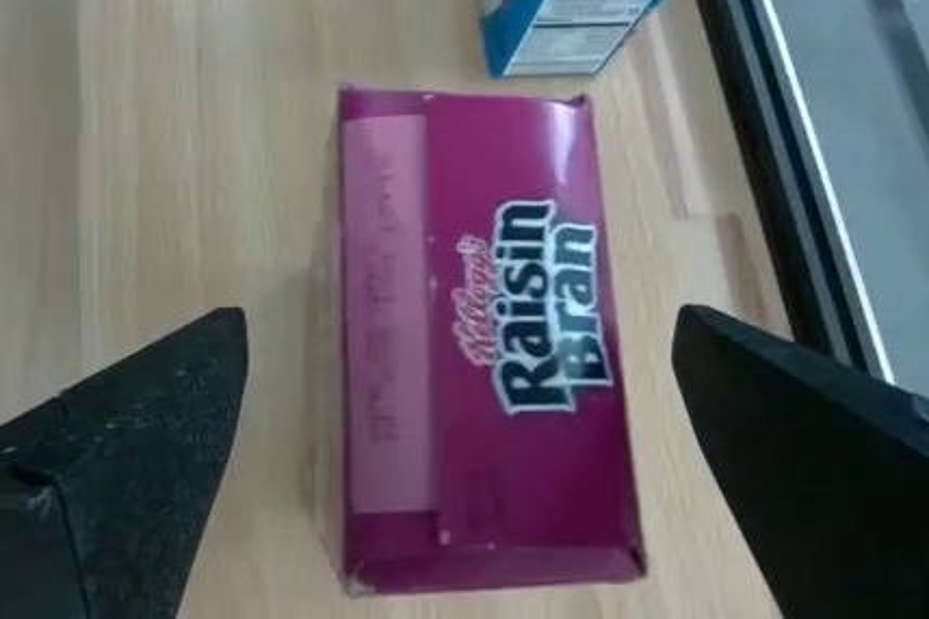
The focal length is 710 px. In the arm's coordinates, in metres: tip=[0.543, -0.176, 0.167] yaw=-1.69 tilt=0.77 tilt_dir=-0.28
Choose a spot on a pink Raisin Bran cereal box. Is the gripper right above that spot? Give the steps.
Pink Raisin Bran cereal box: at (468, 338)
Spot straight below the gripper: (480, 345)
Gap right in the picture: about -0.005 m
Gap up in the picture: about -0.003 m
Picture right, in the arm's axes = (cos(yaw), sin(yaw)) = (cos(-1.69), sin(-1.69)) = (-0.119, -0.993)
Picture up, in the arm's axes = (-sin(yaw), cos(yaw)) = (0.993, -0.119)
Move = gap right * picture right + gap up * picture up = -0.005 * (-0.119, -0.993) + (-0.003) * (0.993, -0.119) = (-0.002, 0.005) m
New position = tip + move = (0.543, -0.176) + (-0.002, 0.005) = (0.541, -0.171) m
Length of the move = sqrt((-0.002)^2 + 0.005^2) = 0.005 m
Lined up (within 0.02 m)? 0.005 < 0.02, so yes
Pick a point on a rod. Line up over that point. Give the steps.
Rod: at (806, 165)
Spot straight below the gripper: (480, 345)
Gap right in the picture: about 0.181 m
Gap up in the picture: about 0.115 m
Picture right, in the arm's axes = (cos(yaw), sin(yaw)) = (cos(-1.69), sin(-1.69)) = (-0.119, -0.993)
Picture up, in the arm's axes = (-sin(yaw), cos(yaw)) = (0.993, -0.119)
Move = gap right * picture right + gap up * picture up = 0.181 * (-0.119, -0.993) + 0.115 * (0.993, -0.119) = (0.093, -0.193) m
New position = tip + move = (0.543, -0.176) + (0.093, -0.193) = (0.636, -0.369) m
Length of the move = sqrt(0.093^2 + (-0.193)^2) = 0.214 m
Already lined up (within 0.02 m)? 0.214 >= 0.02, so no
